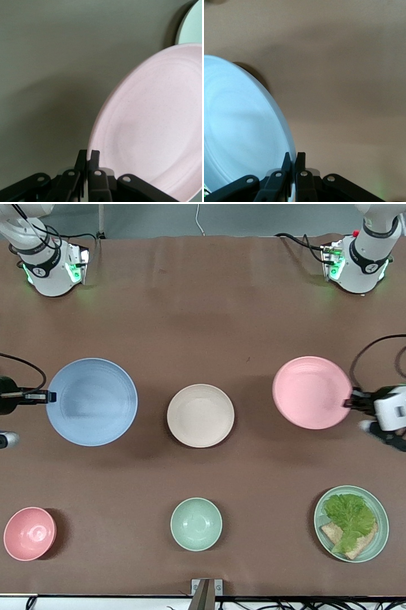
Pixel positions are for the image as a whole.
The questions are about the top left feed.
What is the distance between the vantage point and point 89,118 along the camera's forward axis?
0.34m

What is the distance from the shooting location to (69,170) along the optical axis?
0.12 m

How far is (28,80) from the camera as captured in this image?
0.887 ft

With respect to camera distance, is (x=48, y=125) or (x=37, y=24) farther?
(x=48, y=125)

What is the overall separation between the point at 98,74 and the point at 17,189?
246 mm

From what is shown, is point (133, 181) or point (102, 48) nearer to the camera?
point (133, 181)

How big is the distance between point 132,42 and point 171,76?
0.594 ft

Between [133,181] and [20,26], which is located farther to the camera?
[20,26]

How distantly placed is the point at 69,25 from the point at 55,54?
4.9 cm

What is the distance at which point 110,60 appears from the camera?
1.054 ft

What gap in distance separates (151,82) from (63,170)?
4.32 inches

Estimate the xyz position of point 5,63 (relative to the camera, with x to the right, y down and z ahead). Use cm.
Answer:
(-13.8, -5.4, 25.1)

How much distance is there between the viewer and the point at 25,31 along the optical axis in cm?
24.9

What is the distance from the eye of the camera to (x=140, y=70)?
5.86 inches

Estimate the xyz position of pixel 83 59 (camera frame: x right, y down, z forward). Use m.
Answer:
(-0.029, -0.072, 0.299)

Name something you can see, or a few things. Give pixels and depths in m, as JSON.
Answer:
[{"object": "pink plate", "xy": [170, 122], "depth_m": 0.197}]

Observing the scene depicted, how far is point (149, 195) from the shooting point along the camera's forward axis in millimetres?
94

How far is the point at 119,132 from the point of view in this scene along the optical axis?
17.4 cm
